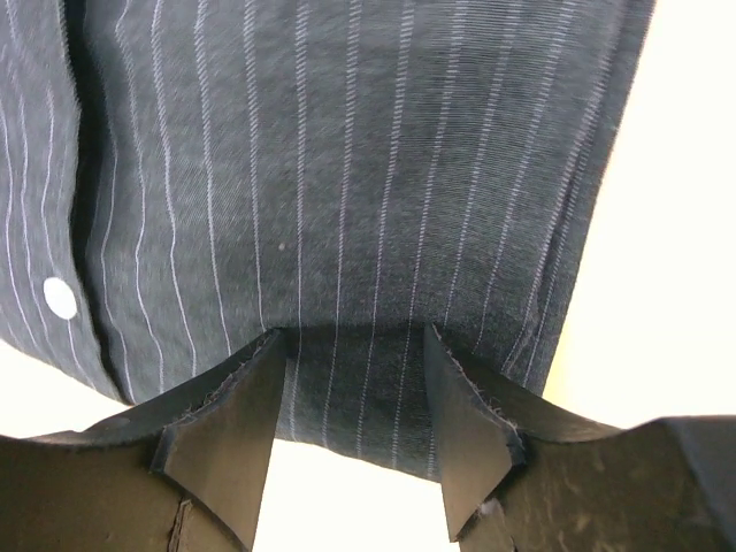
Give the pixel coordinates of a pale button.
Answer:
(61, 297)

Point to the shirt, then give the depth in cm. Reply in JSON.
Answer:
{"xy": [346, 151], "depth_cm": 12.5}

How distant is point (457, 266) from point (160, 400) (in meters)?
0.082

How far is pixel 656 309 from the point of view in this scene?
0.397 feet

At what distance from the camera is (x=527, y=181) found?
0.116 m

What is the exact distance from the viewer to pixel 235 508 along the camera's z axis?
3.62 inches

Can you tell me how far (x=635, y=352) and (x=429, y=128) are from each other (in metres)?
0.084

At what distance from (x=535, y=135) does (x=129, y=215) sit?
0.136m

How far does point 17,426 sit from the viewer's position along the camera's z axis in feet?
0.903

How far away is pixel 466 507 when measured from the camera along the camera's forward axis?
3.35 inches

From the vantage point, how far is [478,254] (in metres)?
0.125

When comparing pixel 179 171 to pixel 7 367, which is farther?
pixel 7 367

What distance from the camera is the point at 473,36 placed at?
107 mm

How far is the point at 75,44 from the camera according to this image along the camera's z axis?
14.3 cm

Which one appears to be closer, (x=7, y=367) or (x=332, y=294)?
(x=332, y=294)

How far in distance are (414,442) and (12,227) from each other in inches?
7.13

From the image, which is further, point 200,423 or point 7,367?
point 7,367

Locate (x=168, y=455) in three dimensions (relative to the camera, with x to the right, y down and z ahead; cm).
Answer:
(-2.8, 2.5, 6.3)

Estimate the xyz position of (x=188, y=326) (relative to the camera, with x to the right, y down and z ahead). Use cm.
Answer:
(-6.7, 1.7, 16.6)
